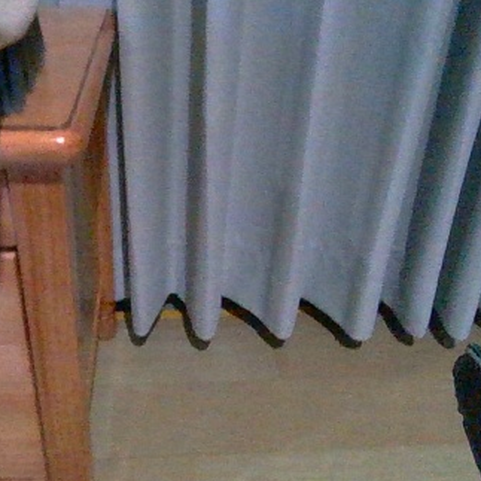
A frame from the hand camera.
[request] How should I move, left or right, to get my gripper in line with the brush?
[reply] left
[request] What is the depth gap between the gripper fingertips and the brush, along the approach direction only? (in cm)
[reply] 29.4
